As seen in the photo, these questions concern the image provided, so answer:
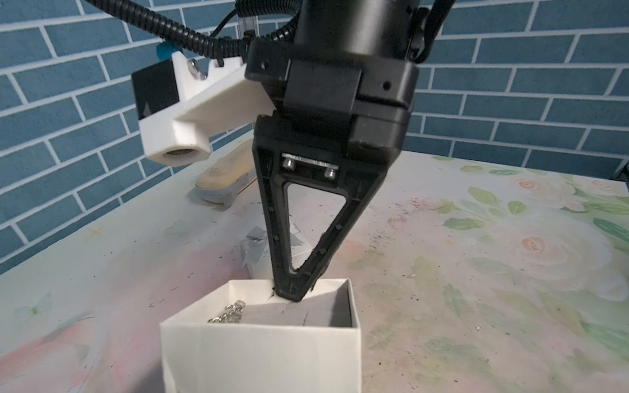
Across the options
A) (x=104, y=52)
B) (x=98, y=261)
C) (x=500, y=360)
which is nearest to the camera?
(x=500, y=360)

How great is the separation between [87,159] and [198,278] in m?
0.312

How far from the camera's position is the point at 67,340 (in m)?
0.263

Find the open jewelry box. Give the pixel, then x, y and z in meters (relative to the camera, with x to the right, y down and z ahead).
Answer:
(263,362), at (-0.016, 0.049, 0.086)

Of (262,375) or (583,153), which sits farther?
(583,153)

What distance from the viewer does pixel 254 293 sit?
6.05 inches

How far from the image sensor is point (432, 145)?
2.218ft

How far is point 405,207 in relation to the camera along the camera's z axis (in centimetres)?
45.3

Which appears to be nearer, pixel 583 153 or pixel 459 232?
pixel 459 232

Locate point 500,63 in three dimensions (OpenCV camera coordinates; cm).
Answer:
(31.1, -20.5, 57.0)

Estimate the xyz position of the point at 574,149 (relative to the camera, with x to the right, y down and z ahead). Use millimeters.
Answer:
(446, -70, 577)

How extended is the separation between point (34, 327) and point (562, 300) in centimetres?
55.5

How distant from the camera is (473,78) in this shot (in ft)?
1.956

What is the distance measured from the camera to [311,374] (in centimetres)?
8.4

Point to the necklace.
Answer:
[228, 312]

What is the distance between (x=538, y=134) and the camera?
0.590 m

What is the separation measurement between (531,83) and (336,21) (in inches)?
22.37

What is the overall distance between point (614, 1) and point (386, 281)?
500mm

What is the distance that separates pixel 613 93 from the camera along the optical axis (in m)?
0.531
